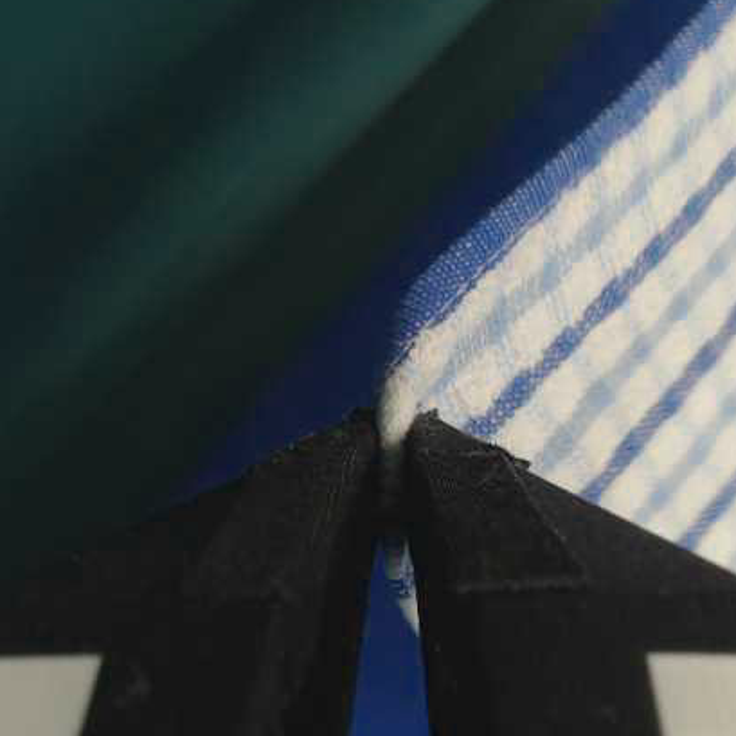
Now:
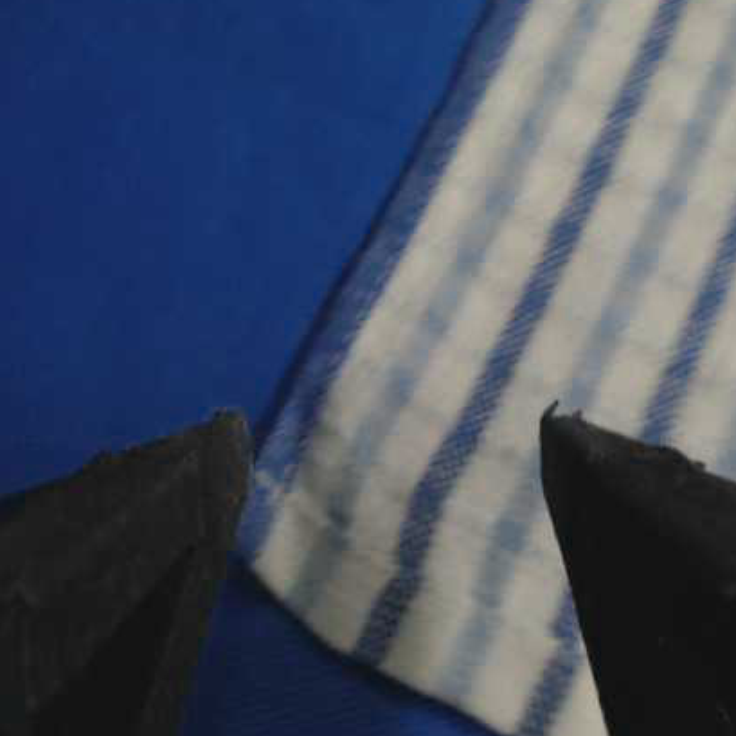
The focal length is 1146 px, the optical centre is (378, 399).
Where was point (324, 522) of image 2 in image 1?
out of view
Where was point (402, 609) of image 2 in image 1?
out of view
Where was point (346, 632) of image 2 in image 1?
out of view
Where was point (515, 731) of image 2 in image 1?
out of view
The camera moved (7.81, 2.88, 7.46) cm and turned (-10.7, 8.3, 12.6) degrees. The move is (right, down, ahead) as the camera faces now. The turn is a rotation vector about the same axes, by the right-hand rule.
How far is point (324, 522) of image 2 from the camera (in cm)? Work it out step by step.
Match in image 1: out of view, so can't triangulate
Depth by eye ≈ 17.3 cm
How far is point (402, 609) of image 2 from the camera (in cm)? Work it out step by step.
Match in image 1: out of view, so can't triangulate
Depth by eye ≈ 17.1 cm
